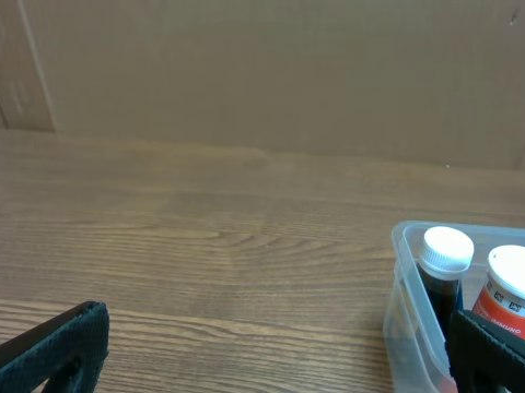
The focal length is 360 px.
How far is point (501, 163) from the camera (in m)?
0.597
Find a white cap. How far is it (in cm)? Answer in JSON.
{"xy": [448, 249], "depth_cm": 20.9}
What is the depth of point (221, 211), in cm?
43.8
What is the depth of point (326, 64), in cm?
53.2
